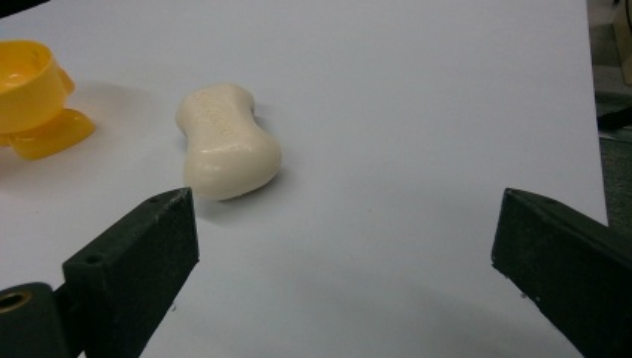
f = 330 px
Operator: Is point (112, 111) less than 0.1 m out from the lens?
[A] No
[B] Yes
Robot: [A]
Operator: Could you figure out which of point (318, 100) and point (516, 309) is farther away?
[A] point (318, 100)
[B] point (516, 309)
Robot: [A]
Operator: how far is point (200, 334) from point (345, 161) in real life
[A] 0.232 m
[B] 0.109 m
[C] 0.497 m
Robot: [B]
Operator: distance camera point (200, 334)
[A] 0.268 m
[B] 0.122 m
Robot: [B]
